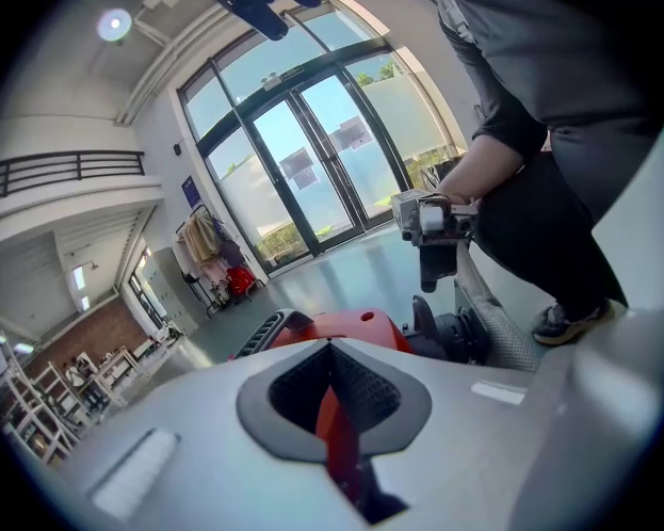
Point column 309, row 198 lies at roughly 88.2 inches from the camera.
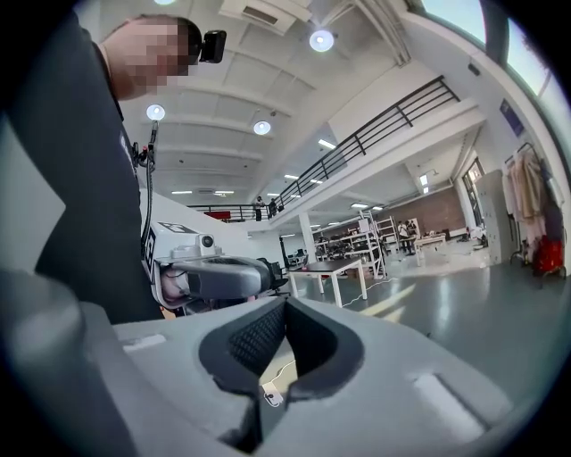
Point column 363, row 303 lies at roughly 77.2 inches from the camera.
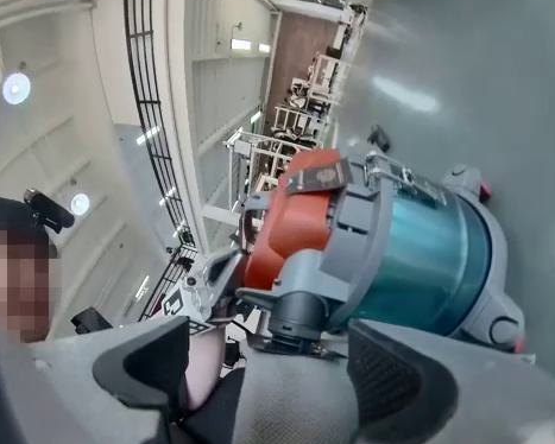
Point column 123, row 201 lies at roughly 189.3 inches from the camera.
